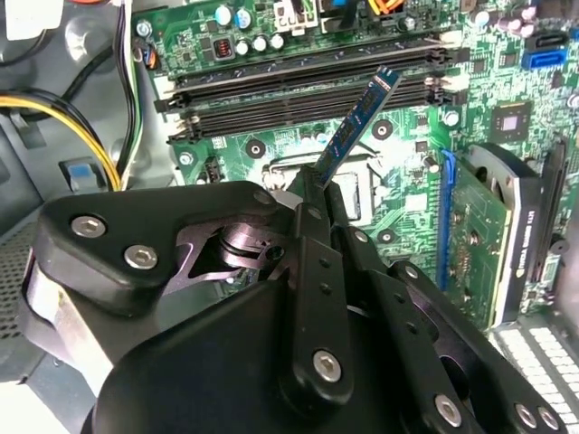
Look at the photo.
Judging from the image, how far is point (345, 181) from point (306, 300) in inches? A rough figure will do.

6 in.

Guess how far point (427, 240) is from the lens. In inches, please. A rough figure will do.

10 in.

Is point (71, 324) nearer to the camera than point (185, 213), or the other way round?

Point (71, 324).

What distance is there between point (427, 240) and point (279, 204) in inches? A rough figure will do.

6 in.

Let me know how far beyond point (439, 365) point (279, 204) sits along the viewing direction. In inches, please. A rough figure will do.

2 in.

Is distance camera to point (345, 181) smaller than 15 in?

Yes.

Estimate the camera's range to point (306, 300). In inches, please. A rough figure will do.

3 in.

